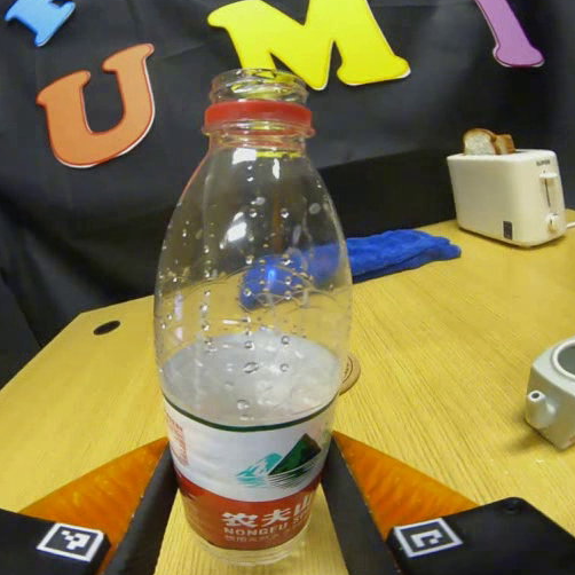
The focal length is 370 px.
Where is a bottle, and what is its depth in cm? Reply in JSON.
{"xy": [252, 289], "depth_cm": 8.7}
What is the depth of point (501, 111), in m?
0.543
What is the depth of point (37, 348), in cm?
77.5
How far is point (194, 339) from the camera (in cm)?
9.1
